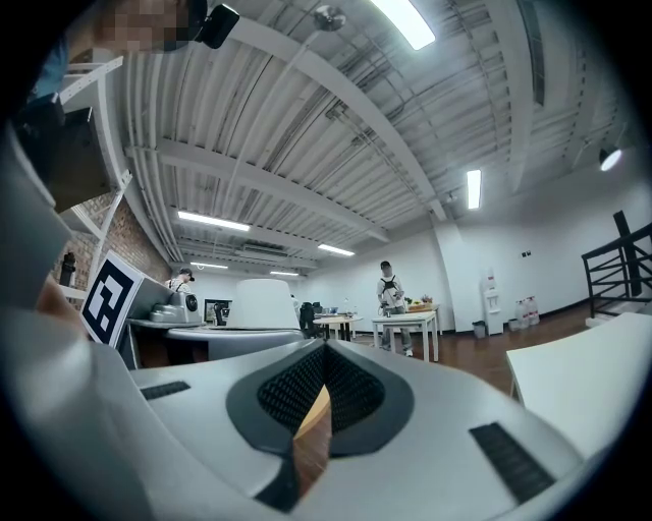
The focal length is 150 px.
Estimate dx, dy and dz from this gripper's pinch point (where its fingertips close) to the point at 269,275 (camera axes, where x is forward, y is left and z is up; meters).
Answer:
(4.965, 1.935, -0.528)

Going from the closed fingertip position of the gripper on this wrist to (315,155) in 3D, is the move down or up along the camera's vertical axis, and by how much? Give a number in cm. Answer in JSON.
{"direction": "up", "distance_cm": 140.7}

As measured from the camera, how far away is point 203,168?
53.83 inches

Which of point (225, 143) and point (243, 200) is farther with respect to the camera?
point (243, 200)

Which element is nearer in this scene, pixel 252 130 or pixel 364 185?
pixel 252 130

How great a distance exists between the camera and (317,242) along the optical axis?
4.304 m

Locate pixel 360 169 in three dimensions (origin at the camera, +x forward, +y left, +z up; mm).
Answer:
(2036, -502, 1310)

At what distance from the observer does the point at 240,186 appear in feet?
6.906

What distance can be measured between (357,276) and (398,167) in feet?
10.317

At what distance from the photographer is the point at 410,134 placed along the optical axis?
1450 mm

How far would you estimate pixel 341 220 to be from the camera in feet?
9.468

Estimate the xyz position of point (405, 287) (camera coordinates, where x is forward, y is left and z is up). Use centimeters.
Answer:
(340.5, -192.5, -70.1)

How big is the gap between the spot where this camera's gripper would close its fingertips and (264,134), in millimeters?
2090

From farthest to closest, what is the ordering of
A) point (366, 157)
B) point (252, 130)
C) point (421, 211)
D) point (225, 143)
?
point (421, 211) → point (366, 157) → point (225, 143) → point (252, 130)

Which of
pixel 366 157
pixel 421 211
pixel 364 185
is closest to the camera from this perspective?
pixel 366 157

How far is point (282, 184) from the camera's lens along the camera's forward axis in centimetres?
204.0

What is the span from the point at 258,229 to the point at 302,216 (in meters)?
1.060

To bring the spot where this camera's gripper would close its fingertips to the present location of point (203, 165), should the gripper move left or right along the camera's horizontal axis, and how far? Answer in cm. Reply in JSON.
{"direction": "left", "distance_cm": 141.6}

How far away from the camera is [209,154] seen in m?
1.382

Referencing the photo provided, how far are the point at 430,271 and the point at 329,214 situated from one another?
2548 mm

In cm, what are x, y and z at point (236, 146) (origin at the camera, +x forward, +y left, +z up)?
(146.7, 108.8, 137.8)

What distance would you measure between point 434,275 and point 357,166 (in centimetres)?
277.0

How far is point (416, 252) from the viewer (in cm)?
333.3

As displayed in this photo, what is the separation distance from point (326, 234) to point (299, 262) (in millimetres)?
1741

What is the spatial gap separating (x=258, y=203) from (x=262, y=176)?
80.0 cm

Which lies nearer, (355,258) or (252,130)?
(252,130)

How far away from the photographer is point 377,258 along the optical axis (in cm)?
407.3
